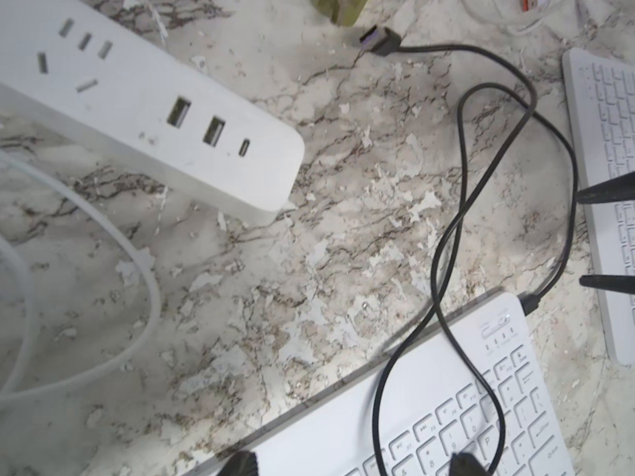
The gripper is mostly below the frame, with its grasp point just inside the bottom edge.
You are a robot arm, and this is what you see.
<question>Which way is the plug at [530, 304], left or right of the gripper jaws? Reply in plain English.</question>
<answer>The plug at [530, 304] lies to the gripper's right.</answer>
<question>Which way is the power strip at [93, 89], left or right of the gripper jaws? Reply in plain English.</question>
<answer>The power strip at [93, 89] lies to the gripper's left.</answer>
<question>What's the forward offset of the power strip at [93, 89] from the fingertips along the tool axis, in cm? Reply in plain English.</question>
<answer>Measured along the approach axis, the fingertips are short of the power strip at [93, 89] by 8.2 cm.</answer>
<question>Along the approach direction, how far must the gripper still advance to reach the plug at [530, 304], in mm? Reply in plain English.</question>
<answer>Looking down the gripper's axis, the fingertips are behind the plug at [530, 304] by 144 mm.</answer>
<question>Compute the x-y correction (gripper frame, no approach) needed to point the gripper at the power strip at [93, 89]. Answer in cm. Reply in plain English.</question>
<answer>To line the gripper up with the power strip at [93, 89] in its own frame, it should move 9.6 cm to the left and 8.6 cm up.</answer>
